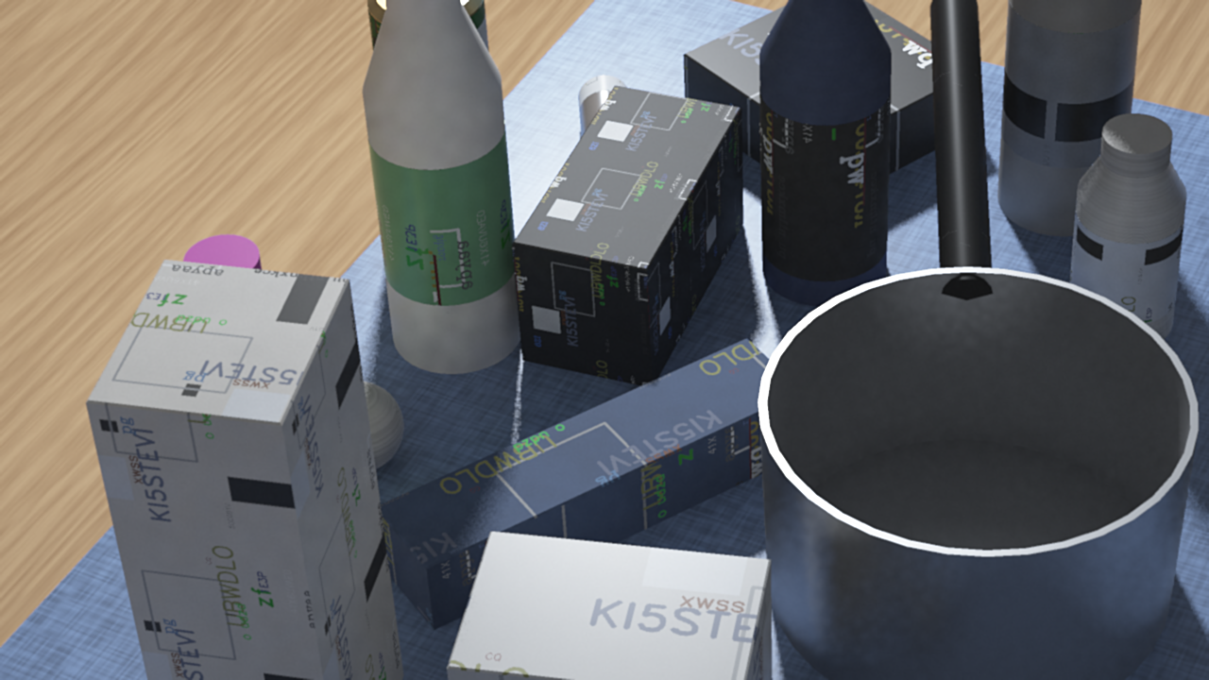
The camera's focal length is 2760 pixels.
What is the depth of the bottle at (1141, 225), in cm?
119.0
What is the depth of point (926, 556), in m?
1.017
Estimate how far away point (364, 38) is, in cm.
273.8
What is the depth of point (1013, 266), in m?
1.290
